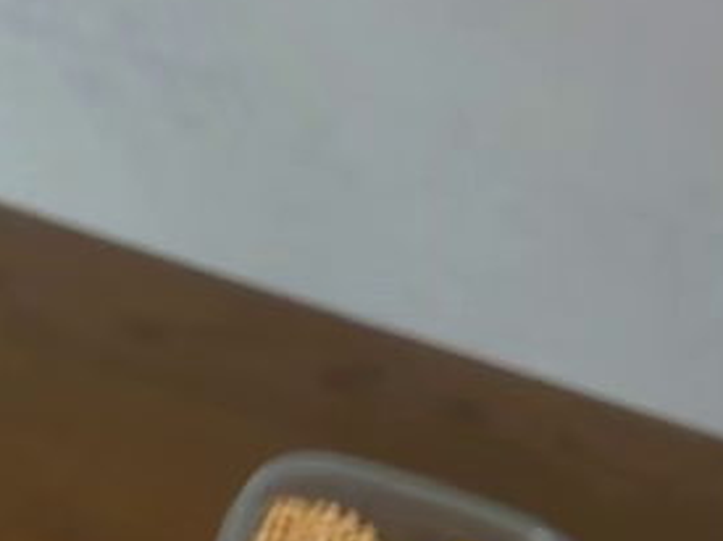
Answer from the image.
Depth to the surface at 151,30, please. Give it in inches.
22.9 in

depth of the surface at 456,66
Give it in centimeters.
58.0 cm

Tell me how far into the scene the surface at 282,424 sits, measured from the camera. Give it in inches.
20.2 in

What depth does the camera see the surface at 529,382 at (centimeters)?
65.4 cm

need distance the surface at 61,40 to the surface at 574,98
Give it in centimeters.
35.4 cm

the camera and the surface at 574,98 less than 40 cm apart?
no

